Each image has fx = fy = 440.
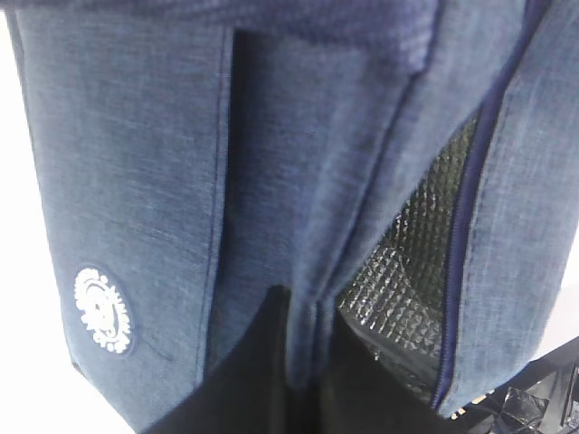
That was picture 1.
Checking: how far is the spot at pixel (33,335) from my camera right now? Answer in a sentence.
The estimated depth of the spot at pixel (33,335) from the camera is 26.7 centimetres.
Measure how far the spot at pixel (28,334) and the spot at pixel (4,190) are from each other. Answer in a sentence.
The segment joining the spot at pixel (28,334) and the spot at pixel (4,190) has a length of 8.8 centimetres.
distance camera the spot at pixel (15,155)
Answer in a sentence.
The distance from the camera to the spot at pixel (15,155) comes out to 23.9 centimetres.
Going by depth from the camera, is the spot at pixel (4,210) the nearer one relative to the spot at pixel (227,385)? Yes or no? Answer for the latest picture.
No
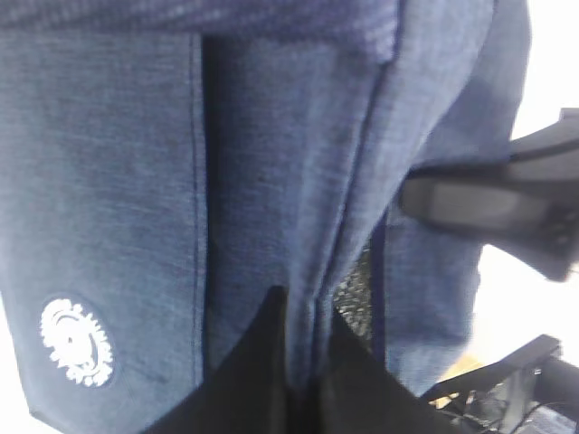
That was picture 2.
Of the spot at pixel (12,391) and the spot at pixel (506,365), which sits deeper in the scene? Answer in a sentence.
Seen from the camera, of the spot at pixel (12,391) and the spot at pixel (506,365) the further one is the spot at pixel (506,365).
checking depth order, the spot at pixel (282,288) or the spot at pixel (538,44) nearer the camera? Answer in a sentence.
Of the spot at pixel (282,288) and the spot at pixel (538,44), the one in front from the camera's view is the spot at pixel (282,288).
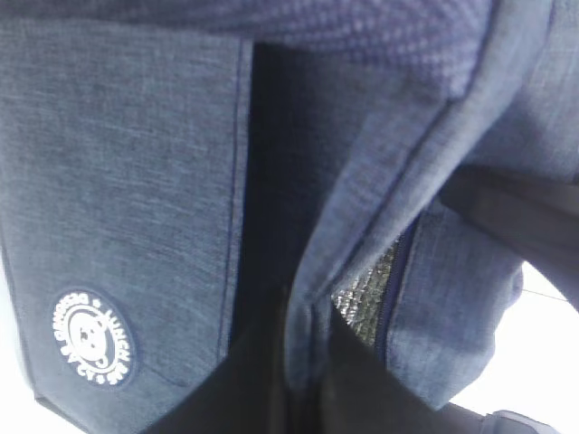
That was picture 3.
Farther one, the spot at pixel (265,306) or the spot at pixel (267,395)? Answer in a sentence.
Between the spot at pixel (265,306) and the spot at pixel (267,395), the object deeper in the scene is the spot at pixel (265,306).
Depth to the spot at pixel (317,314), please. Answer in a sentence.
Relative to the camera, the spot at pixel (317,314) sits at a depth of 9.9 centimetres.
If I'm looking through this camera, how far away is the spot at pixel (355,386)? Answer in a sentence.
The range from the camera to the spot at pixel (355,386) is 7.4 centimetres.
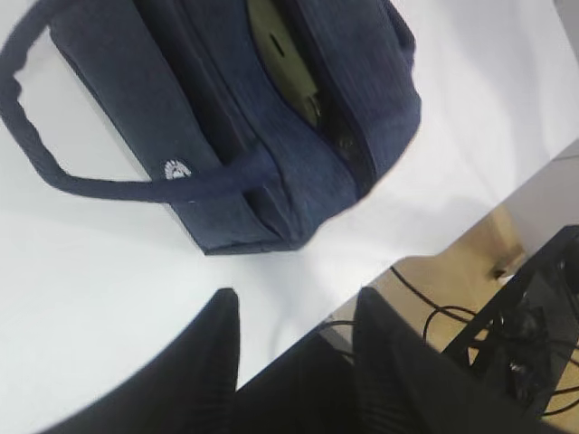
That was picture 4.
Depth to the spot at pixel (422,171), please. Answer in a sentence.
The spot at pixel (422,171) lies at roughly 52.3 centimetres from the camera.
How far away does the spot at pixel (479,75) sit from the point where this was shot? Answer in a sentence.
The range from the camera to the spot at pixel (479,75) is 59.9 centimetres.
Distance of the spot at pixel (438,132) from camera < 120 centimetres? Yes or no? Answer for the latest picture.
Yes
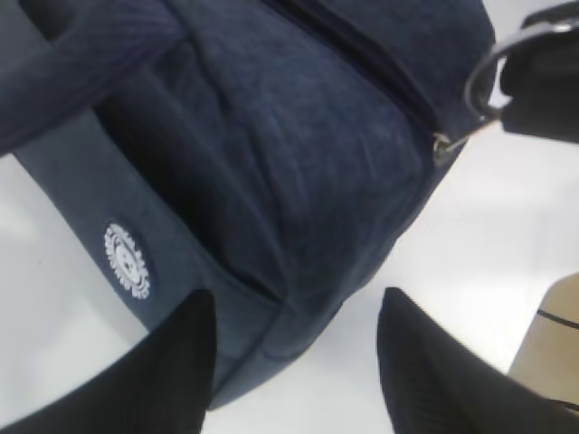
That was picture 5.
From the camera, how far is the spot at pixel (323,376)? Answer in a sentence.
From the lens, the spot at pixel (323,376) is about 26.5 centimetres away.
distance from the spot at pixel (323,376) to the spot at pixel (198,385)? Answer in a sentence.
The vector from the spot at pixel (323,376) to the spot at pixel (198,385) has a length of 18.1 centimetres.
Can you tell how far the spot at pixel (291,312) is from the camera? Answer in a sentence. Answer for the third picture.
From where the picture was taken, the spot at pixel (291,312) is about 9.9 centimetres away.
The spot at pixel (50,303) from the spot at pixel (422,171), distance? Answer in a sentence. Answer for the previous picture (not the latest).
The vector from the spot at pixel (50,303) to the spot at pixel (422,171) has a length of 40.0 centimetres.
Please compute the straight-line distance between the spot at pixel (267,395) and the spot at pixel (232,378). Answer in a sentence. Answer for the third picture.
In the real scene, the spot at pixel (267,395) and the spot at pixel (232,378) are separated by 0.8 centimetres, point to point.
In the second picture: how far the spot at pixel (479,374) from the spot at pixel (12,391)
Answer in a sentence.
The straight-line distance between the spot at pixel (479,374) and the spot at pixel (12,391) is 53.5 centimetres.
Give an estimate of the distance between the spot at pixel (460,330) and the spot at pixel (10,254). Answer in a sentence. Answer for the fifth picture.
From the spot at pixel (460,330) to the spot at pixel (10,254) it is 28.0 centimetres.
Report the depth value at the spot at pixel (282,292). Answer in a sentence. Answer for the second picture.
Relative to the camera, the spot at pixel (282,292) sits at a depth of 11.1 centimetres.
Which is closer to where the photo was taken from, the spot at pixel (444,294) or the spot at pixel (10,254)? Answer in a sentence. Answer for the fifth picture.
Of the spot at pixel (444,294) and the spot at pixel (10,254), the one in front from the camera's view is the spot at pixel (10,254).
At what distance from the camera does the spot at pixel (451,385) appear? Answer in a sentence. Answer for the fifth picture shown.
The distance between the lens and the spot at pixel (451,385) is 7.4 centimetres.
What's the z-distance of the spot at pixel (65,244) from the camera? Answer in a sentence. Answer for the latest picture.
From where the picture was taken, the spot at pixel (65,244) is about 26.0 centimetres away.
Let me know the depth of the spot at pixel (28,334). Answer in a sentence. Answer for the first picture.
The spot at pixel (28,334) sits 26.5 centimetres from the camera.
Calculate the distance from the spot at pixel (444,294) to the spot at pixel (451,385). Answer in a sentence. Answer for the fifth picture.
Taking depth into account, the spot at pixel (444,294) and the spot at pixel (451,385) are 25.1 centimetres apart.
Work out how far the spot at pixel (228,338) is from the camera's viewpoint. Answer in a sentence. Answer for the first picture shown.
From where the picture was taken, the spot at pixel (228,338) is about 13.5 centimetres away.
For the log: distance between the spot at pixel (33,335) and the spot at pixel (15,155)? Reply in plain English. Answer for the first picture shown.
Straight-line distance, the spot at pixel (33,335) to the spot at pixel (15,155): 10.9 centimetres.
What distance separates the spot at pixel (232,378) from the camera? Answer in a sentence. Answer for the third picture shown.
Measured from the camera, the spot at pixel (232,378) is 7.6 centimetres away.
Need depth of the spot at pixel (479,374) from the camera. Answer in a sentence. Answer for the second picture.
The distance between the lens and the spot at pixel (479,374) is 57.9 centimetres.
